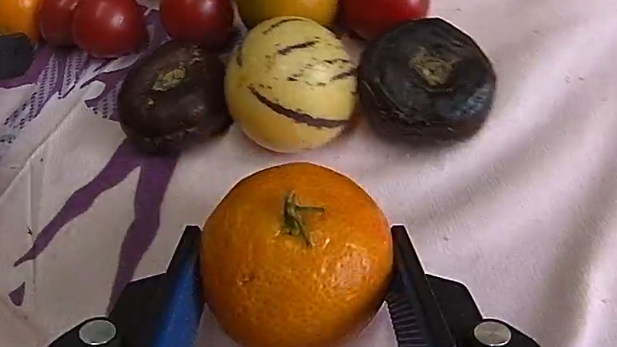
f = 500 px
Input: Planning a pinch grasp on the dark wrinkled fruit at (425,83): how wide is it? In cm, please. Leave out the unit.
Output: 4.1
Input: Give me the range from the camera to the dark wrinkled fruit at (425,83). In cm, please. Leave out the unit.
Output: 13.7
